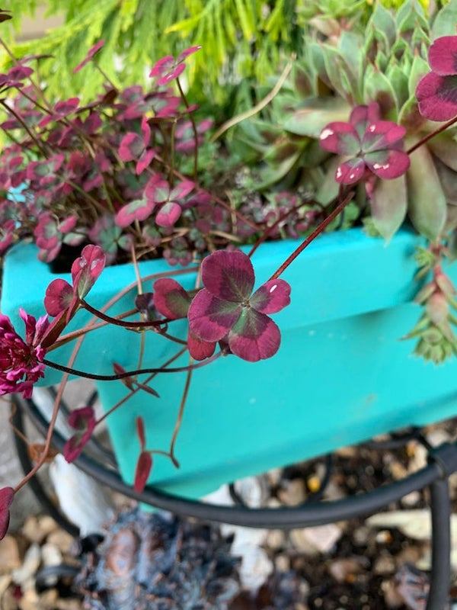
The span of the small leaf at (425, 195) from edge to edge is 1.3 cm.
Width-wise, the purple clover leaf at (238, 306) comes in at 2.9 cm.
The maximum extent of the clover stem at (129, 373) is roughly 5.0 cm.
